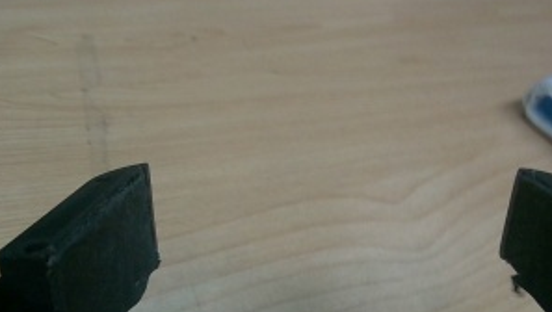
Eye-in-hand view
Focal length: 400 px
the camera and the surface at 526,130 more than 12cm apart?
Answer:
Yes.
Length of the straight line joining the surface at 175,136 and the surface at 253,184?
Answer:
Best guess: 4.8cm.
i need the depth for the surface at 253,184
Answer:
Its depth is about 18.4cm.
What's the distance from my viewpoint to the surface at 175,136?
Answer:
Maybe 20.1cm.
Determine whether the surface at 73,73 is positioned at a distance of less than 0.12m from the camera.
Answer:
No.
